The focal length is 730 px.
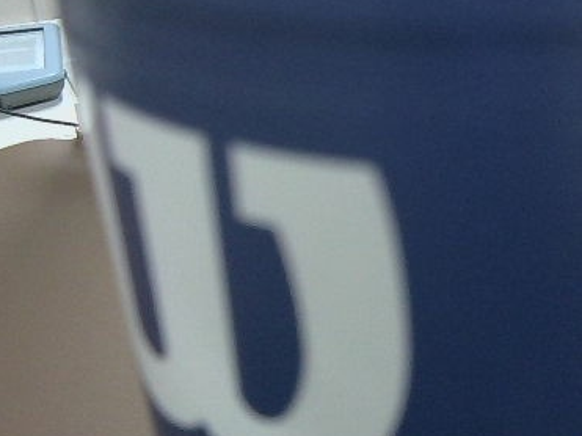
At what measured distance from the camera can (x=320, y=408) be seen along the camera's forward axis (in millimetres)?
164

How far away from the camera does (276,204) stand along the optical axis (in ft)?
0.545

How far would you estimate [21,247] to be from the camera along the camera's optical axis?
419mm

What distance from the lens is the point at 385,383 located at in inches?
6.23

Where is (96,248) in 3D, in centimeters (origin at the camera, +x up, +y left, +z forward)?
(-1.6, 10.5, 41.4)

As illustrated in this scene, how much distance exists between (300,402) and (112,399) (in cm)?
17.2

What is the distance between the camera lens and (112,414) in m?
0.311

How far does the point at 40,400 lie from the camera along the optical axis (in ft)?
1.051

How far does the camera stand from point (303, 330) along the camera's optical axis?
164mm

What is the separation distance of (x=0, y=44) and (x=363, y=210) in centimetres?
91.0

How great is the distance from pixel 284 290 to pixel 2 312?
248 millimetres

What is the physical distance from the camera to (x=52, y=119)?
0.814 meters

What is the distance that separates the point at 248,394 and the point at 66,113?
708mm

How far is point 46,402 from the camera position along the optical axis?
319mm

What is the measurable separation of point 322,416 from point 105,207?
0.307 meters

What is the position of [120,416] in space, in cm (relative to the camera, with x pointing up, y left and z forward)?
(-7.9, 6.8, 31.0)

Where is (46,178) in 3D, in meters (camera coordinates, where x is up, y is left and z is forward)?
(0.026, 0.155, 0.483)
